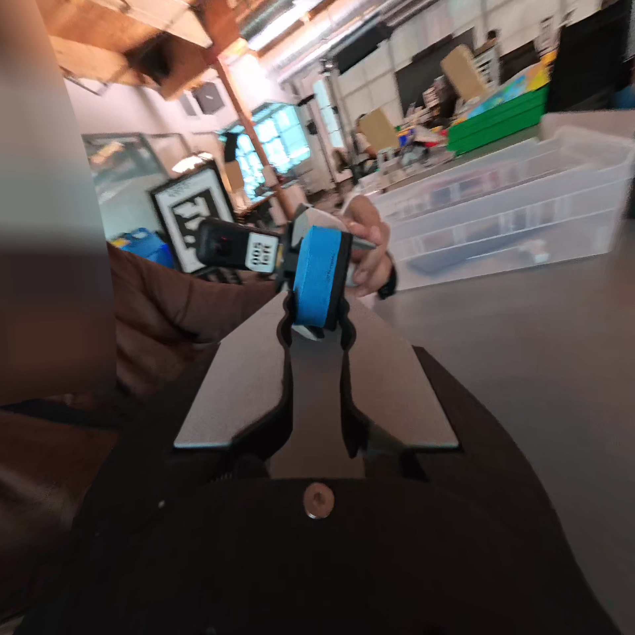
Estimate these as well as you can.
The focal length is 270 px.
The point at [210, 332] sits 0.5 meters from the camera.
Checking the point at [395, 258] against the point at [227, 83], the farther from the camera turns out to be the point at [227, 83].
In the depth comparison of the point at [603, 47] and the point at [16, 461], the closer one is the point at [16, 461].
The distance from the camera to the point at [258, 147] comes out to 4.8 meters.
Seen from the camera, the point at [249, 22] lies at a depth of 3.4 meters.
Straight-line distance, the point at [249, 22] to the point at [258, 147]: 1.6 meters.
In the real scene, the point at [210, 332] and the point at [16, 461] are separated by 0.3 meters, point to point.
